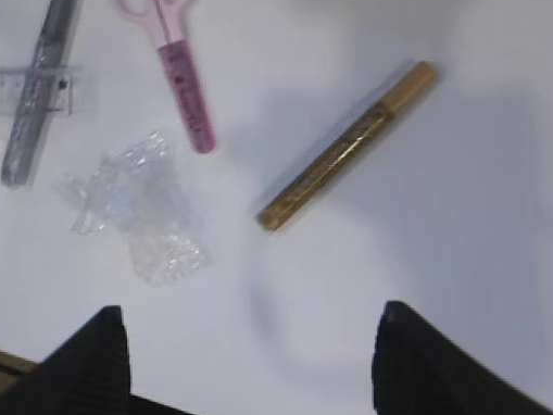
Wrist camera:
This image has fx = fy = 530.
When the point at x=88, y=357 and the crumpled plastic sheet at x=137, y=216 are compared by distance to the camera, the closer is the point at x=88, y=357.
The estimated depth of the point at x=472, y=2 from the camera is 0.30 meters.
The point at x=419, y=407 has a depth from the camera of 0.09 meters.
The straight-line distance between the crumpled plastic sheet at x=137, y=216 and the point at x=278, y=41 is 0.13 meters.
